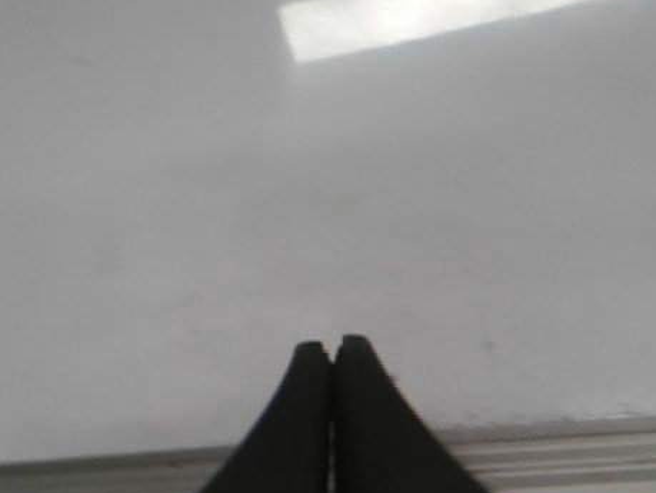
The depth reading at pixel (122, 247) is 18.5 centimeters.
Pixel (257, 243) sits 17.9 centimeters from the camera.
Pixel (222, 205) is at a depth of 18.1 centimeters.
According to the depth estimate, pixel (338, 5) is 17.4 centimeters from the camera.
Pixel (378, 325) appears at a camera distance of 17.2 centimeters.
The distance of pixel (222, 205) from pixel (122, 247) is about 2.9 centimeters.
